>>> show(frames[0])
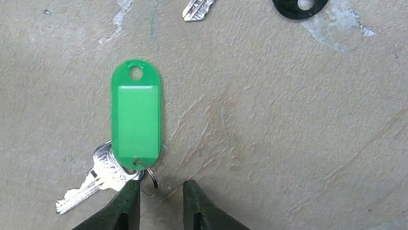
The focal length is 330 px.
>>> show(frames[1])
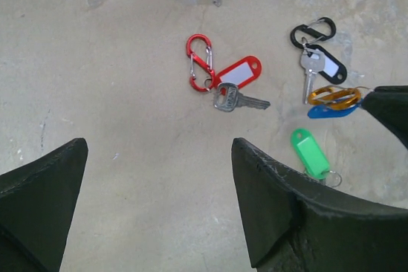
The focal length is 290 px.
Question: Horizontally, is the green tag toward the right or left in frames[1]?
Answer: right

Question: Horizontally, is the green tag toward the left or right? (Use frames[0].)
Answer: left

